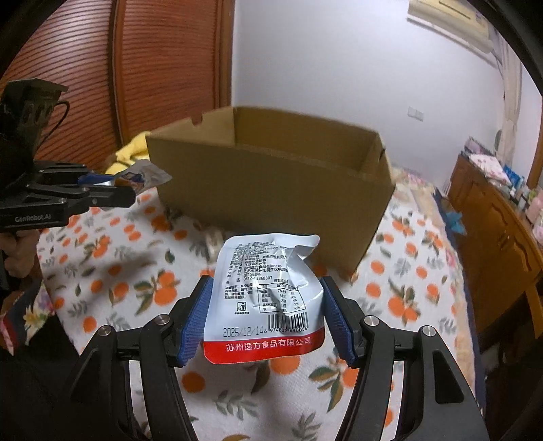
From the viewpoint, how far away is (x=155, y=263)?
0.224 metres

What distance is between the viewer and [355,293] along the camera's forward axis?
8.13 inches

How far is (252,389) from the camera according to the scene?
0.131m

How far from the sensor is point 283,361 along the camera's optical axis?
0.152m

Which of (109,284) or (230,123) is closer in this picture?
(109,284)

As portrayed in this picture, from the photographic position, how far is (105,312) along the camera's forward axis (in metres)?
0.163

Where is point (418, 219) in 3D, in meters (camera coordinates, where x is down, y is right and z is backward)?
(-0.011, 0.288, -0.319)

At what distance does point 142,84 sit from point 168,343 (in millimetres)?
1023

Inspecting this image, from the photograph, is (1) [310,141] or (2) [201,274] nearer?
(2) [201,274]

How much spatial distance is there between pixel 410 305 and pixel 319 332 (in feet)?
0.562

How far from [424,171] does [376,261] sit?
2113mm

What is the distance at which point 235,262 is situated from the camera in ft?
0.390

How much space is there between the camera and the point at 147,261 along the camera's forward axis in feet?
0.739

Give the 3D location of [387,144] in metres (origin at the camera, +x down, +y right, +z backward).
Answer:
(-0.787, 1.189, -1.683)

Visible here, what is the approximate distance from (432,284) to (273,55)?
7.292ft

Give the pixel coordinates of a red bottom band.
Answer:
(264,346)

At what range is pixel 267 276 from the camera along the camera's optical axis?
0.356ft

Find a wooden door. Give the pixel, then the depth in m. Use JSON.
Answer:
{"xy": [163, 68], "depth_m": 0.694}

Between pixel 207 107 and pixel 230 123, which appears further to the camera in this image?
pixel 207 107
